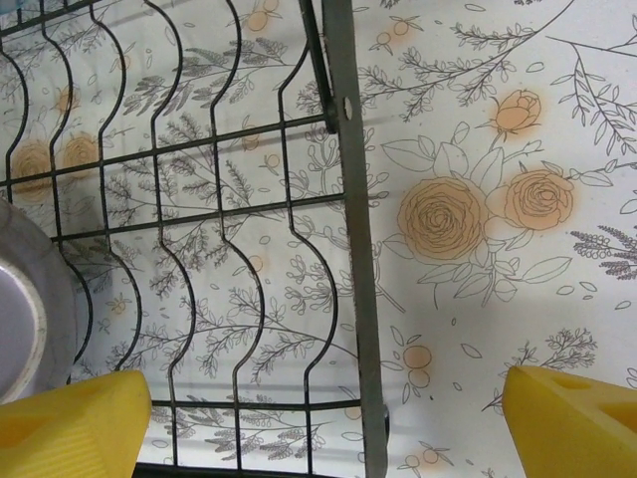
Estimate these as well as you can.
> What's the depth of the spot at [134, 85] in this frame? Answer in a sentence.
Looking through the camera, the spot at [134, 85] is about 23.0 centimetres away.
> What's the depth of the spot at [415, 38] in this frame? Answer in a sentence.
Looking through the camera, the spot at [415, 38] is about 18.2 centimetres away.
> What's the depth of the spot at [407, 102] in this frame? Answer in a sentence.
Looking through the camera, the spot at [407, 102] is about 18.3 centimetres away.
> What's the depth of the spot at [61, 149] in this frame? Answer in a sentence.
Looking through the camera, the spot at [61, 149] is about 24.8 centimetres away.
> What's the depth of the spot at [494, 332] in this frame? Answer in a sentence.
Looking through the camera, the spot at [494, 332] is about 17.2 centimetres away.
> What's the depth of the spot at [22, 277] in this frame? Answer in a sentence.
Looking through the camera, the spot at [22, 277] is about 16.6 centimetres away.
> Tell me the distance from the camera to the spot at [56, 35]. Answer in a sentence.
The distance between the lens and the spot at [56, 35] is 24.9 centimetres.
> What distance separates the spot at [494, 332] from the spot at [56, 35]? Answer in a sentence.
In the real scene, the spot at [494, 332] and the spot at [56, 35] are separated by 31.3 centimetres, point to point.
